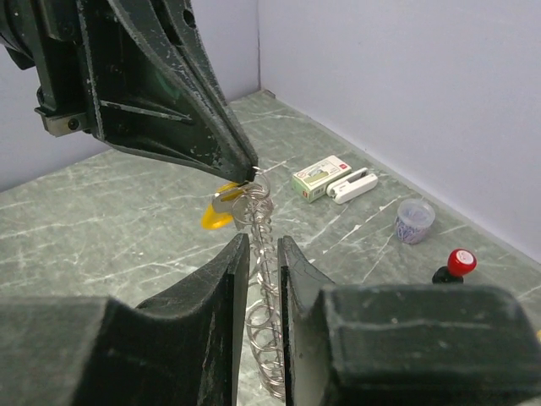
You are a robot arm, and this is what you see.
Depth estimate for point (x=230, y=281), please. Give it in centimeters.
9.2 cm
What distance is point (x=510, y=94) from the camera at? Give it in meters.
0.490 m
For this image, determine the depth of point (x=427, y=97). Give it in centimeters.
59.7 cm
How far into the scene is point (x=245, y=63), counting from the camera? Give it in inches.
35.3 in
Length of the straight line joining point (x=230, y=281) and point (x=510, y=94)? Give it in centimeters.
56.7 cm
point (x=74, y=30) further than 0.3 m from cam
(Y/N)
N
